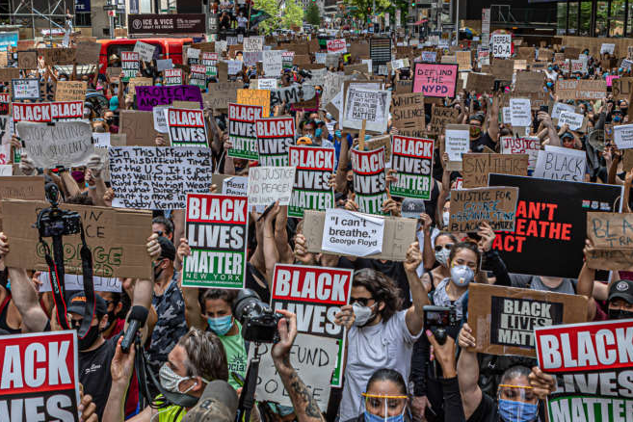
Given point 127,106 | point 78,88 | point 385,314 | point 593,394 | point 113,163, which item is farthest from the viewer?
point 127,106

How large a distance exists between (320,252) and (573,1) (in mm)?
41588

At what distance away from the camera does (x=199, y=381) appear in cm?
364

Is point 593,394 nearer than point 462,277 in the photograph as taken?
Yes

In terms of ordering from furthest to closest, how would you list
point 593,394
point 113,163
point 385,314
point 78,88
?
point 78,88 → point 113,163 → point 385,314 → point 593,394

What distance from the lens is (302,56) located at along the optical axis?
23490 millimetres

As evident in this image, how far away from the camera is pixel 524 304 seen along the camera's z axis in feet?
13.7

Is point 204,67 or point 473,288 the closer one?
point 473,288

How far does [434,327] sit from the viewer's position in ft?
12.7

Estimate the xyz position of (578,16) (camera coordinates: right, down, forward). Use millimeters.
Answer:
(15433, -11443, 41914)

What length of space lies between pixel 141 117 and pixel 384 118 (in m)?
3.41

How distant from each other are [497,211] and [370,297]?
163cm

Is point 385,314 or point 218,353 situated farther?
point 385,314

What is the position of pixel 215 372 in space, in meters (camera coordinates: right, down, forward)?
(-0.51, 0.81, 3.71)

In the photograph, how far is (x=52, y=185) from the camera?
253 inches

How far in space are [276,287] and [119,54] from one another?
69.3ft

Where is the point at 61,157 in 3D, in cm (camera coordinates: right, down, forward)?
(-295, -62, 831)

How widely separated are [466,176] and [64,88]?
8.05 metres

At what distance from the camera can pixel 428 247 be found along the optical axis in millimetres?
6660

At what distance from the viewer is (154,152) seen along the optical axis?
6.93m

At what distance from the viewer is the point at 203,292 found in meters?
5.56

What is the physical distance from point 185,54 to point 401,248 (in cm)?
1941

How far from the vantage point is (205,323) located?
5344mm
